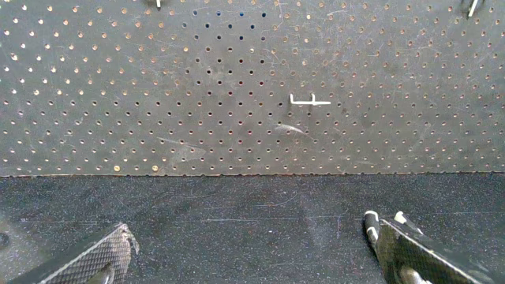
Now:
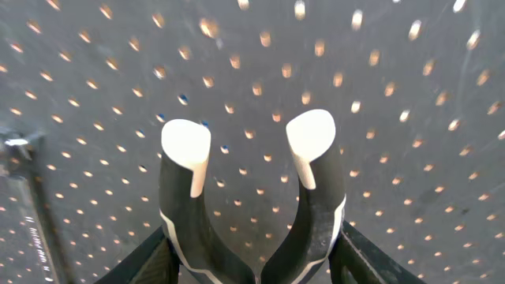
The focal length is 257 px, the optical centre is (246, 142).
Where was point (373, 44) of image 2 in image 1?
out of view
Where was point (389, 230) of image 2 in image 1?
[374, 20]
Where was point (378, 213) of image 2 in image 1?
[365, 6]
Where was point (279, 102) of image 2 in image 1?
out of view
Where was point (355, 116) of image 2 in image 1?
out of view
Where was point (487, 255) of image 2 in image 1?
[429, 25]
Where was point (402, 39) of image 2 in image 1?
out of view
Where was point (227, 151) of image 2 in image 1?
out of view
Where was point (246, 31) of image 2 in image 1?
out of view
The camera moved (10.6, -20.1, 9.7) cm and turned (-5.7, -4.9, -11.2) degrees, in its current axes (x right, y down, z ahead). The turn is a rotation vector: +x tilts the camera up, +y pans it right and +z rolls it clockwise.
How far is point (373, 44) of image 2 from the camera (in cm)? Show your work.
In image 1: out of view, so can't triangulate
Depth by eye ≈ 12.5 cm
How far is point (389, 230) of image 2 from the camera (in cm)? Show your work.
In image 1: (374, 20)
Lens distortion: small
With the camera's turn undone = (374, 20) rotated by (5.7, 4.9, 11.2) degrees = (437, 13)
Shift in y = 13 − 230 = -217 px
Pixels from centre = 13 − 142 = -129 px
Depth = (focal length × move down − pixels from centre × move ahead) ÷ shift = (257 × (-20.1) − (-129) × 9.7) ÷ (-217) = (-5165.7 − (-1251.3)) ÷ (-217) = -3914.4 ÷ (-217) = 18.0 cm
